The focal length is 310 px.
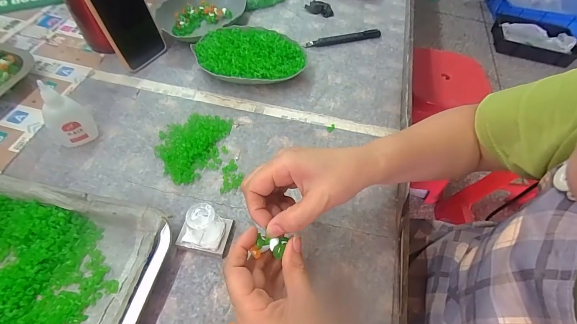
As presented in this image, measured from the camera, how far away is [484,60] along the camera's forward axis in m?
1.689

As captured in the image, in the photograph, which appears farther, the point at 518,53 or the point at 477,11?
the point at 477,11

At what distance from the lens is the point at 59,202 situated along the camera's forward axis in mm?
320

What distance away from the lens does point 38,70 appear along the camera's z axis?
1.477 feet

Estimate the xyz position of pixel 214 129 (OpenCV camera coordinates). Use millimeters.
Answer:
(-97, -43, 407)

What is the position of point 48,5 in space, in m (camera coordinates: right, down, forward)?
(-0.416, -0.273, 0.538)

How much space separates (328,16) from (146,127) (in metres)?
0.381

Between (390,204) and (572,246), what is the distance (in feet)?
0.606

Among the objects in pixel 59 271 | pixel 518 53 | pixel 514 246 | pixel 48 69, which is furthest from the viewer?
pixel 518 53

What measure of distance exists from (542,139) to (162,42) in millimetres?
503

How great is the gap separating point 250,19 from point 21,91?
36.4 centimetres

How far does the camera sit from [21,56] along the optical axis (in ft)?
1.431

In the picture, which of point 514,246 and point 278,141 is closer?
point 514,246

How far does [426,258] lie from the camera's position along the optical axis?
0.431m

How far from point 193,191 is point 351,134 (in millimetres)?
220

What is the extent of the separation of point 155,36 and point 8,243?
0.334 metres

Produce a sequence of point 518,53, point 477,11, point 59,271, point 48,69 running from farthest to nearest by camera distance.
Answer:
point 477,11 > point 518,53 > point 48,69 > point 59,271

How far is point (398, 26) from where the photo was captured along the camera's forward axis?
1.900 ft

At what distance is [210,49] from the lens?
45.2 centimetres

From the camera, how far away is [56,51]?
480 millimetres

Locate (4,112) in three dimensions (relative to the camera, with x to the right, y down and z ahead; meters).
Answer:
(-0.370, -0.065, 0.404)

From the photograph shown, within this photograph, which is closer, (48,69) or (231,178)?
(231,178)

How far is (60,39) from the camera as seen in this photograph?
0.496 meters
